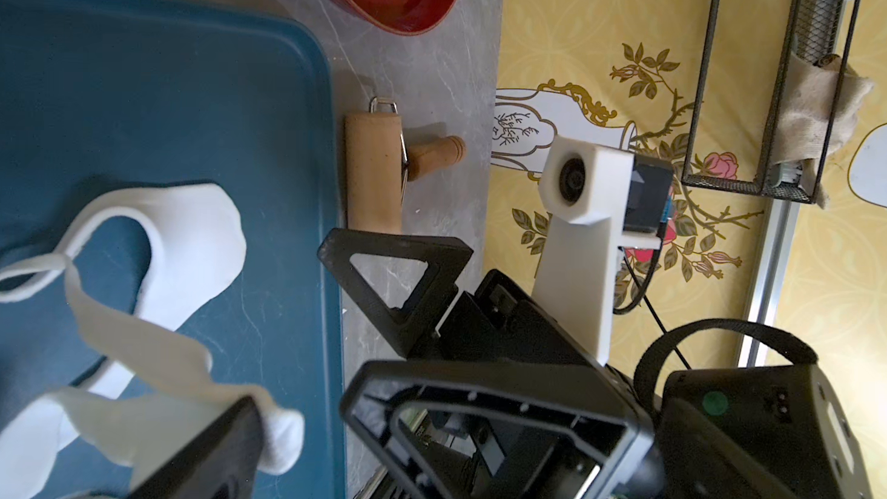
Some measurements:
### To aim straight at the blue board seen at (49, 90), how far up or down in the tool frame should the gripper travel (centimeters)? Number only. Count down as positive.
-5.4

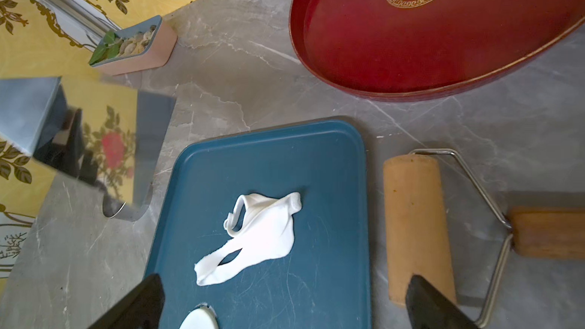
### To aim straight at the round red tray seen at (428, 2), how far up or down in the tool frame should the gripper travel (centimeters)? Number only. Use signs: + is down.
-9.3

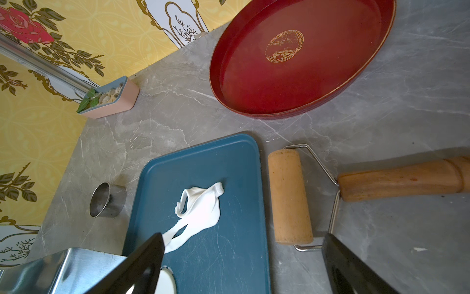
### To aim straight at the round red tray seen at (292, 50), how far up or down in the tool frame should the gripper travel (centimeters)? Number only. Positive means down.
-10.1

